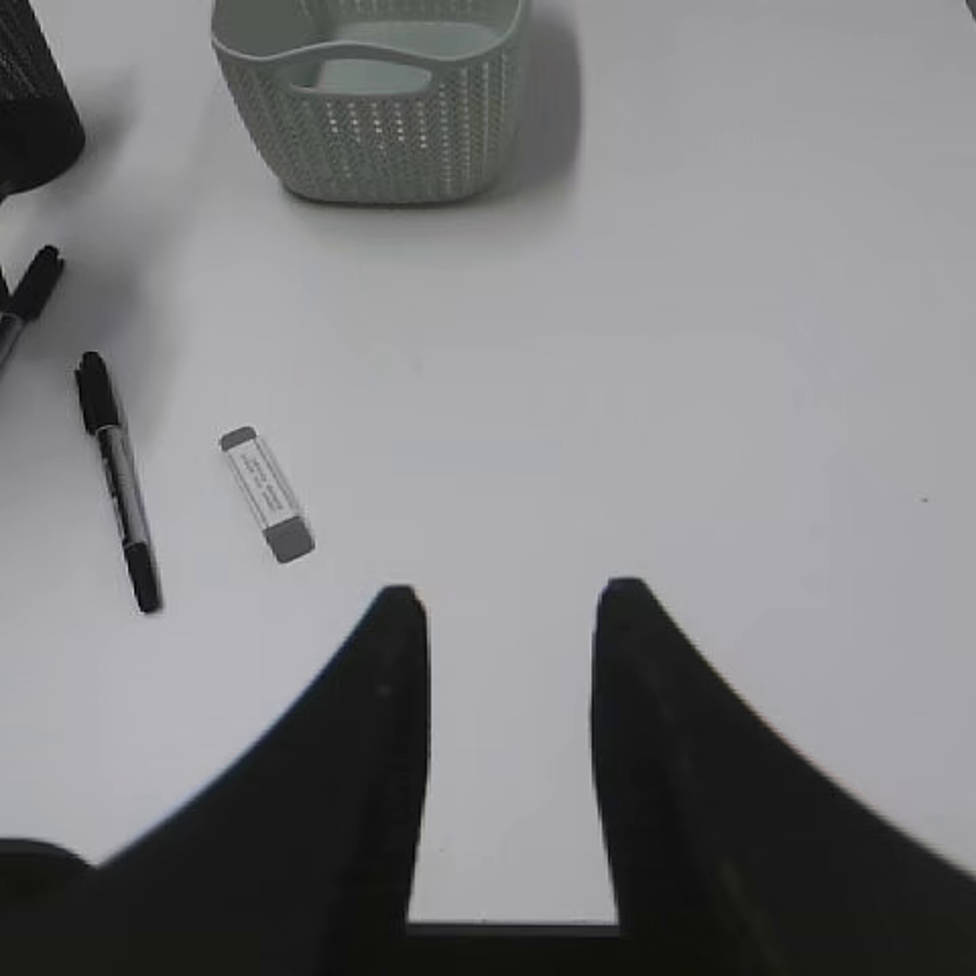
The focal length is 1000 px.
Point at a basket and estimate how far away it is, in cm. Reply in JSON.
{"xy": [369, 100], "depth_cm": 45.6}
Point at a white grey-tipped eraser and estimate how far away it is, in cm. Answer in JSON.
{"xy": [269, 497], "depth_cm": 39.2}
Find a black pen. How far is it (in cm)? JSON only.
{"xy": [102, 415], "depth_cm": 42.3}
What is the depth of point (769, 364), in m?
0.439
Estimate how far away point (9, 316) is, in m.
0.461
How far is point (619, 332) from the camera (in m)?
0.455
